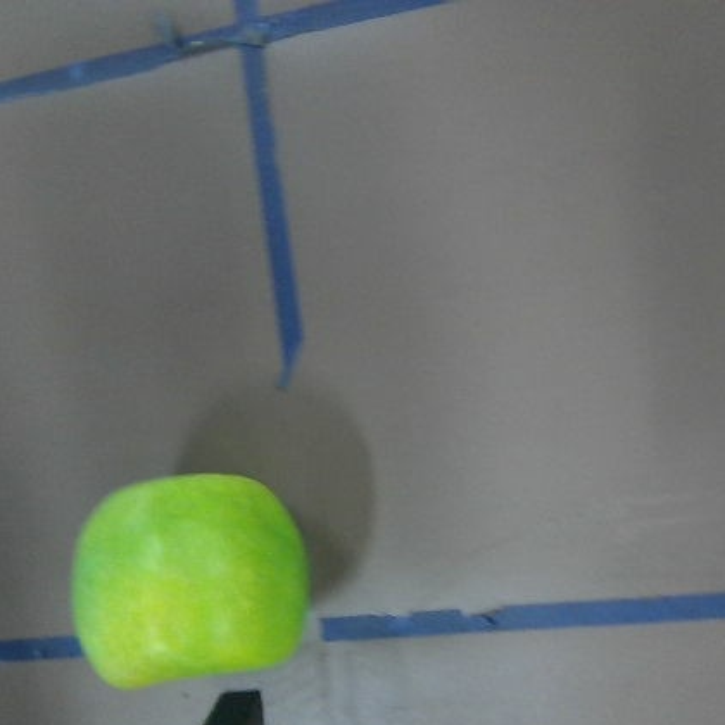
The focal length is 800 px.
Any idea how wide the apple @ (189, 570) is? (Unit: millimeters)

Just about 80 mm.

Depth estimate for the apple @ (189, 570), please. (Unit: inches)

Maybe 10.4 in.

